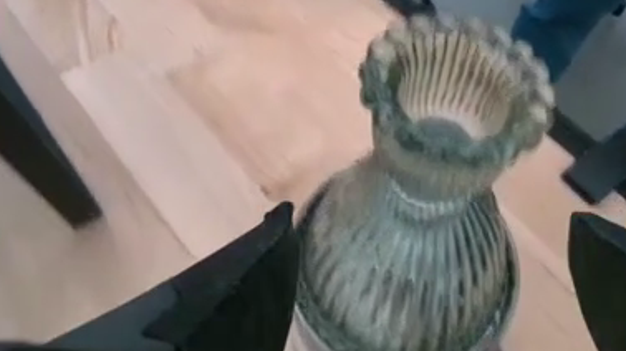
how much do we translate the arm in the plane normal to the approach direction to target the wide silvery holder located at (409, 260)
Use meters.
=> 0.005 m to the left / 0.017 m down.
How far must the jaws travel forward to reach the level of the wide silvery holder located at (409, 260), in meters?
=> 0.020 m.
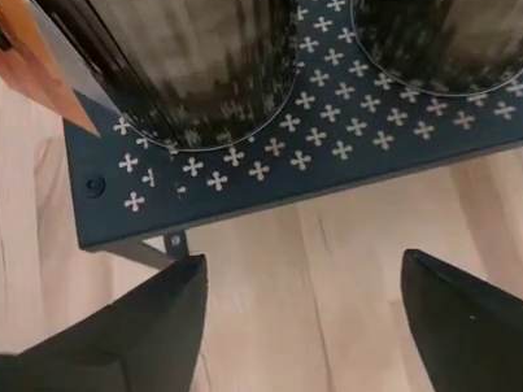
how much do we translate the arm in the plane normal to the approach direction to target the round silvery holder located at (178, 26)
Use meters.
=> 0.031 m to the left / 0.059 m up.
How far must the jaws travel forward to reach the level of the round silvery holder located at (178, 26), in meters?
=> 0.008 m.
